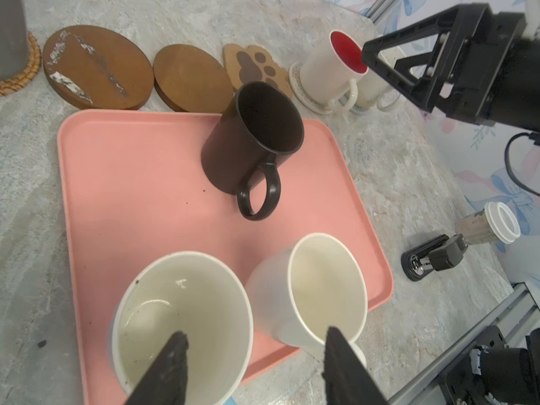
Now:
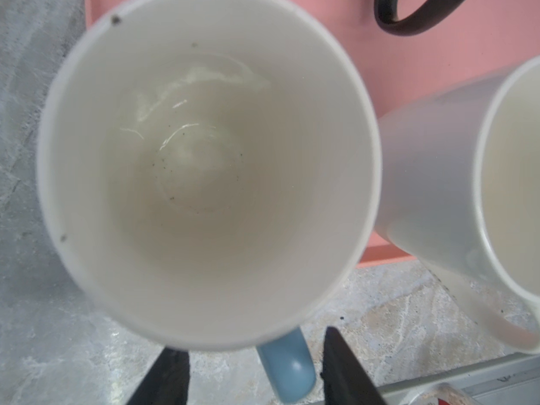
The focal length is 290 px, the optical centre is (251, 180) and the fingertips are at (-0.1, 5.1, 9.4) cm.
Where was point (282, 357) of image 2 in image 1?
out of view
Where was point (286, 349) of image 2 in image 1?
out of view
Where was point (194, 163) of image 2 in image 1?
[148, 327]
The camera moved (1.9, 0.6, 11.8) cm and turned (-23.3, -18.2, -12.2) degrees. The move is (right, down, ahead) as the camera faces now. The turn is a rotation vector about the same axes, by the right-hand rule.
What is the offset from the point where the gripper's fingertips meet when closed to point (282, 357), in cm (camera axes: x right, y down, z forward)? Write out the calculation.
Same point in image 1: out of view, so can't triangulate
Depth by eye ≈ 8.9 cm
Right of the camera ≈ 0.9 cm
Down from the camera ≈ 5.1 cm
Offset = (right, down, depth) - fingertips = (0.9, 5.1, 8.9) - (-0.1, 5.1, 9.4) = (1.0, 0.0, -0.5) cm
Is that point where the fingertips would close? yes
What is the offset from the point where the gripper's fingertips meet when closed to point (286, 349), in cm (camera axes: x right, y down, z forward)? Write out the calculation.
Same point in image 1: out of view, so can't triangulate
Depth by eye ≈ 8.9 cm
Right of the camera ≈ 1.1 cm
Down from the camera ≈ 4.9 cm
Offset = (right, down, depth) - fingertips = (1.1, 4.9, 8.9) - (-0.1, 5.1, 9.4) = (1.2, -0.2, -0.5) cm
Is that point where the fingertips would close? yes
